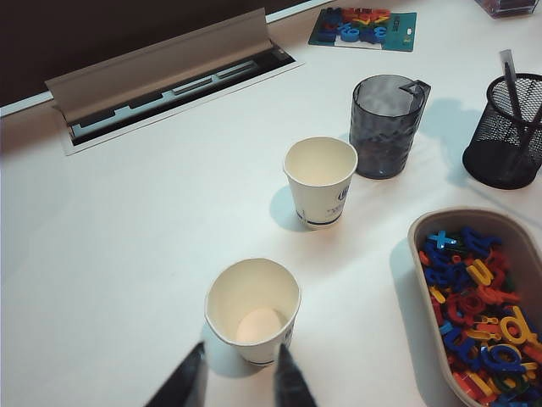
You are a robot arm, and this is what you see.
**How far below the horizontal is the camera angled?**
about 51 deg

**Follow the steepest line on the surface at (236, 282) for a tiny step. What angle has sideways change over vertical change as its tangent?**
about 7 deg

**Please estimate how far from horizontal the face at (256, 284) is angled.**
about 85 deg

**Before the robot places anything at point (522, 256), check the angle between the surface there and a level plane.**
about 75 deg

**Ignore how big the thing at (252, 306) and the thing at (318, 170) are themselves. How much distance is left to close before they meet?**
about 3 inches

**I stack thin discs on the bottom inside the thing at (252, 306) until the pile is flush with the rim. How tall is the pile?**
about 3 inches

